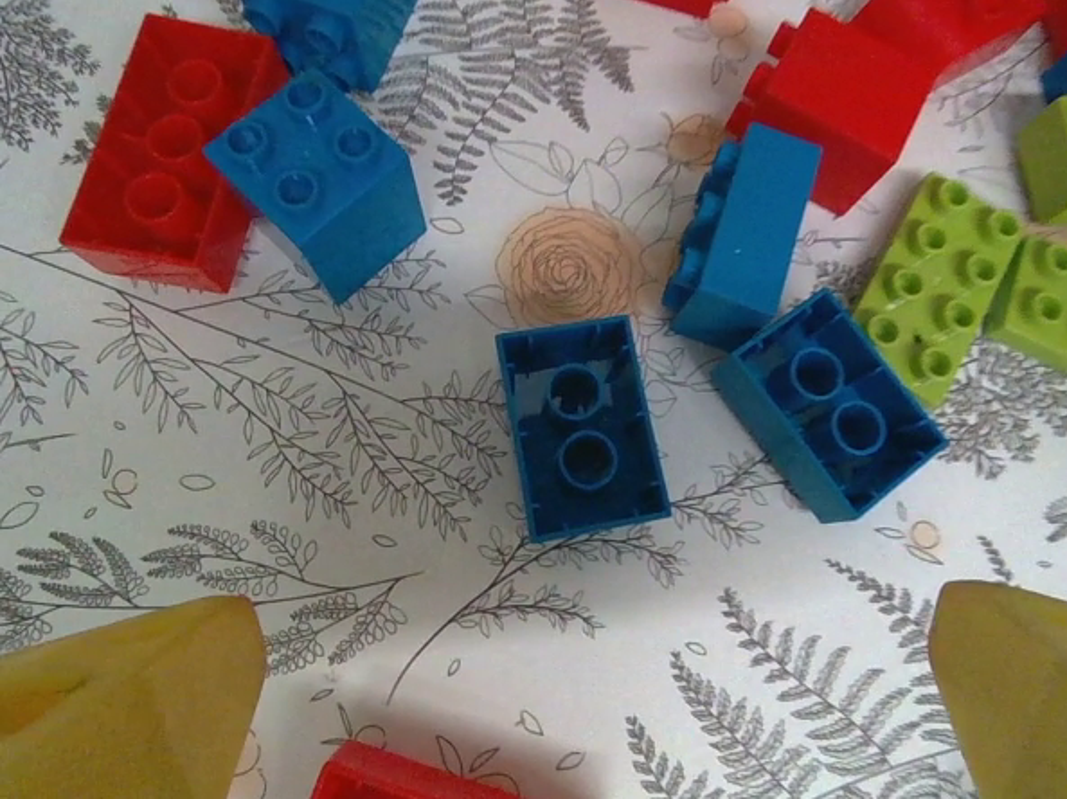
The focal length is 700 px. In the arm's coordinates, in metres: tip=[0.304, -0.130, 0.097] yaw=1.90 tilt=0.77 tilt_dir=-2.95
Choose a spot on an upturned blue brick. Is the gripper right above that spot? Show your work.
Upturned blue brick: at (580, 425)
Spot straight below the gripper: (551, 611)
Gap right in the picture ≈ 0.005 m
Gap up in the picture ≈ 0.042 m
Picture right, in the arm's axes = (cos(yaw), sin(yaw)) = (cos(1.90), sin(1.90)) = (-0.323, 0.946)
Picture up, in the arm's axes = (-sin(yaw), cos(yaw)) = (-0.946, -0.323)
Move = gap right × picture right + gap up × picture up = 0.005 × (-0.323, 0.946) + 0.042 × (-0.946, -0.323) = (-0.041, -0.009) m
New position = tip + move = (0.304, -0.130) + (-0.041, -0.009) = (0.263, -0.139) m
Length of the move = √((-0.041)² + (-0.009)²) = 0.042 m
Lined up (within 0.02 m)? 0.042 ≥ 0.02, so no
